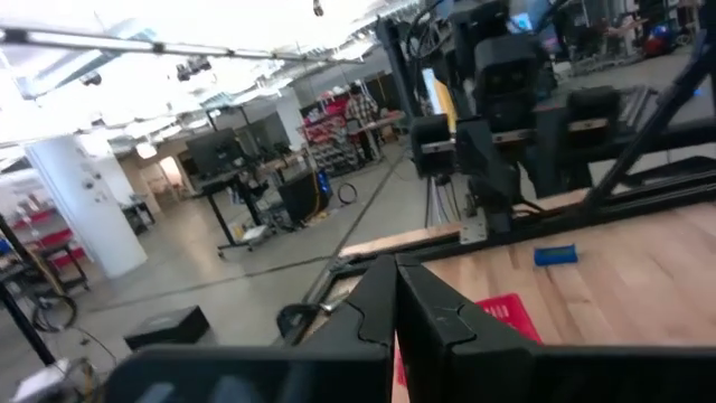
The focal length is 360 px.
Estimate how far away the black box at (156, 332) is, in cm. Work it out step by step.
True size ≈ 61.1 cm
Endpoints: (126, 340), (208, 321)
Size in pixels = sqrt((208 - 126)^2 + (340 - 321)^2) = 84 px
Depth = focal length * true size / size in pixels = 360 * 61.1 / 84 = 261.9 cm
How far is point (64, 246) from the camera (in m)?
4.924
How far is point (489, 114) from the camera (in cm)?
34.9
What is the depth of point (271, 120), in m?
5.355
